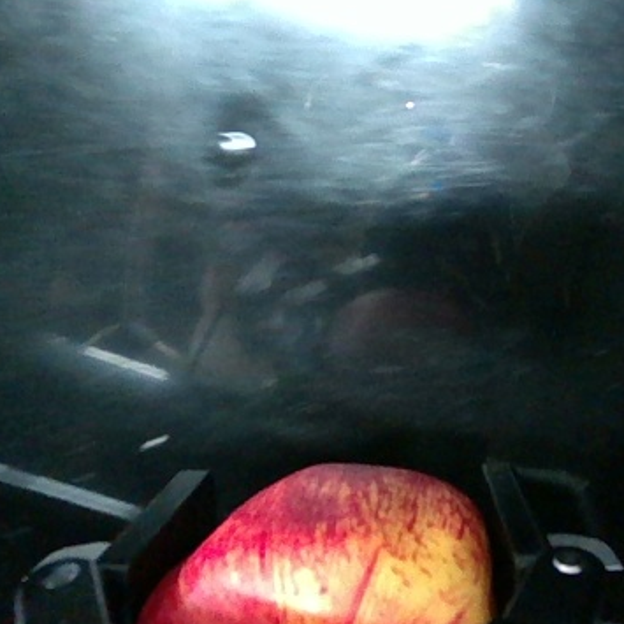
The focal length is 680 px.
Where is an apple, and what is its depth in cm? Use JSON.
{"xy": [347, 556], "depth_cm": 11.4}
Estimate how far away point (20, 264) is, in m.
0.178
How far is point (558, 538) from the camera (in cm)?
12.7
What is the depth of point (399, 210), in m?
0.164
